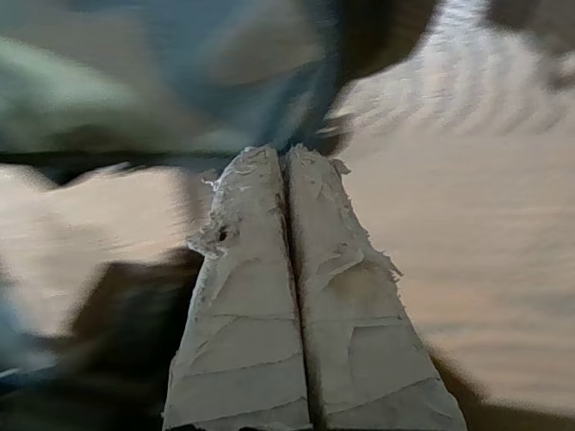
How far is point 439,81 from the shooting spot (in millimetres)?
388

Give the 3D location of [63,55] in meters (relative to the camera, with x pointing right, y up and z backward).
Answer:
(-0.109, 0.078, -0.258)

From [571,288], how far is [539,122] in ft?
0.450

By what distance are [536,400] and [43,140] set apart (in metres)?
0.453

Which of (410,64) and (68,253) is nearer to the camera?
(410,64)

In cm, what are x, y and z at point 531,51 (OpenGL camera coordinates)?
(15.2, 10.4, -36.2)

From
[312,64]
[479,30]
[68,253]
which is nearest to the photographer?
[312,64]

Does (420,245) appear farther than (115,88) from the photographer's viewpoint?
Yes

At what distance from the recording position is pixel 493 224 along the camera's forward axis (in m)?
0.430

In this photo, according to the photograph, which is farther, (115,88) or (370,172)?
(370,172)

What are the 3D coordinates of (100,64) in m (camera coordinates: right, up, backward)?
(-0.090, 0.072, -0.255)

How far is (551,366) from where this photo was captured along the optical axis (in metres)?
0.480

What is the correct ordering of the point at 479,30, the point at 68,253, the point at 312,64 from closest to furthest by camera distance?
1. the point at 312,64
2. the point at 479,30
3. the point at 68,253

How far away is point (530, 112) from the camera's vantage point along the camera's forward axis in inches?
14.99

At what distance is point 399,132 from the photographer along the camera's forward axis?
415 millimetres

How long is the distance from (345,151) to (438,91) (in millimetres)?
82

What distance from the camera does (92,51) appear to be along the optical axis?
252 millimetres

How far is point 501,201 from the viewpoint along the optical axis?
1.375 feet

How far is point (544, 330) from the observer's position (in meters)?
0.465

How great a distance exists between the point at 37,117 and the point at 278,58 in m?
0.146

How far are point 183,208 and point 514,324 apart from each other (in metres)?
0.299

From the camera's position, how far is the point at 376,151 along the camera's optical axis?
0.429 meters

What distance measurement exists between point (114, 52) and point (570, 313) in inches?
15.28
